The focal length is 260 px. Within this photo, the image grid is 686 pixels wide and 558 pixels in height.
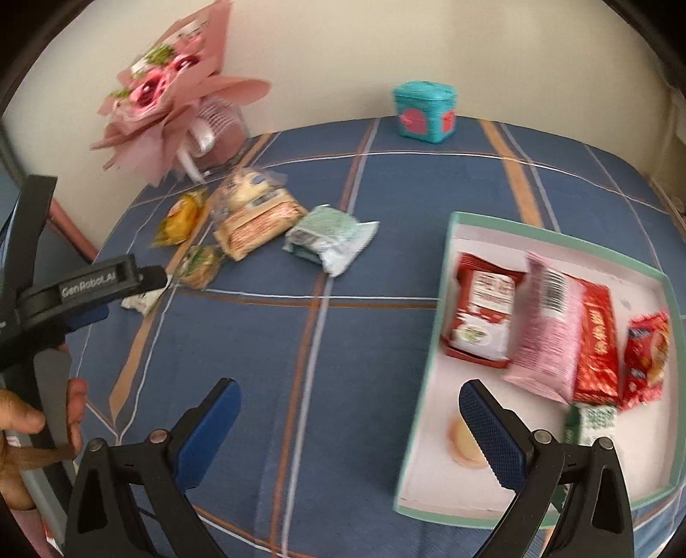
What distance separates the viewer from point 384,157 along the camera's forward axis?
0.317 meters

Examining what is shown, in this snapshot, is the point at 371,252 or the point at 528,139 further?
the point at 528,139

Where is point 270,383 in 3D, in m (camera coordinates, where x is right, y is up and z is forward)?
(-0.061, -0.065, 0.198)

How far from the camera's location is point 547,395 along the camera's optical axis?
13.4 cm

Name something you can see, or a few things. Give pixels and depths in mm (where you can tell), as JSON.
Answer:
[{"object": "pink pack", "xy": [547, 329], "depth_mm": 137}, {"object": "teal box", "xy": [425, 112], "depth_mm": 287}, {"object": "pink bouquet", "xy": [172, 99]}, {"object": "round pastry", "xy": [463, 442], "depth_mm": 145}, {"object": "green-rimmed tray", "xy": [433, 365]}]

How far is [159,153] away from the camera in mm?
289

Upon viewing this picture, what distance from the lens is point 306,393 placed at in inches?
7.43

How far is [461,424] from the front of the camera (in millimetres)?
151

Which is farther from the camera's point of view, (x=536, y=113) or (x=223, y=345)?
(x=536, y=113)

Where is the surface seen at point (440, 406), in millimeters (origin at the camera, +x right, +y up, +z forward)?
(64, -72, 163)

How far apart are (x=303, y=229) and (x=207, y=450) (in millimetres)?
208

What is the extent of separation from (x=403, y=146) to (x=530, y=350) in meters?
0.322

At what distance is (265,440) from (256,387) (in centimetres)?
4.4

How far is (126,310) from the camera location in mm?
281

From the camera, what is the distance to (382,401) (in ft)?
0.576

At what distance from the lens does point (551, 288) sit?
0.482 feet

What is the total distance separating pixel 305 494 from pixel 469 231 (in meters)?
0.255

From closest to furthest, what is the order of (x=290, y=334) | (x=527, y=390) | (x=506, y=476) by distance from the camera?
(x=506, y=476) → (x=527, y=390) → (x=290, y=334)
